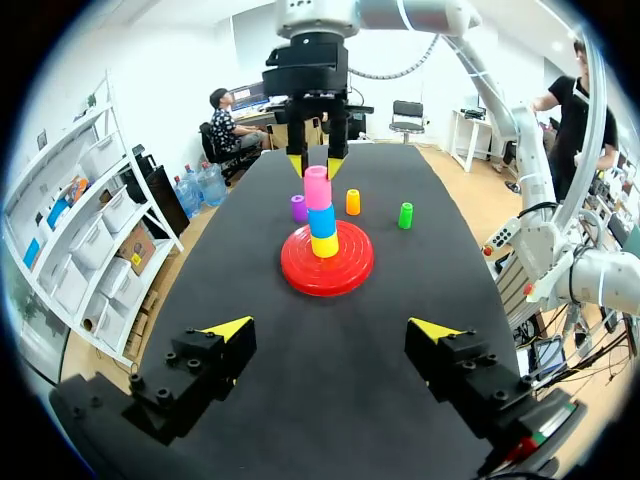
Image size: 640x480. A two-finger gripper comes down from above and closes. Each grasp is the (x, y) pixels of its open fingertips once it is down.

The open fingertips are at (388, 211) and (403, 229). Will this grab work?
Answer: No

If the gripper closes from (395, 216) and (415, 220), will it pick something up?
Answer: Yes

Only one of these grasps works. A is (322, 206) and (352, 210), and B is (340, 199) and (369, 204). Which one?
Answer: B

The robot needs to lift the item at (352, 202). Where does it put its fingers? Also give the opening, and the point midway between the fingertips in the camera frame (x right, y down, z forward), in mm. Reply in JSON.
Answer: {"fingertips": [[342, 202], [364, 204]], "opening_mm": 52, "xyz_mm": [55, -95, 480]}

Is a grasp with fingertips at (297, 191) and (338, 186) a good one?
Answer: Yes

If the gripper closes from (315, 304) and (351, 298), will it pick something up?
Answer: No

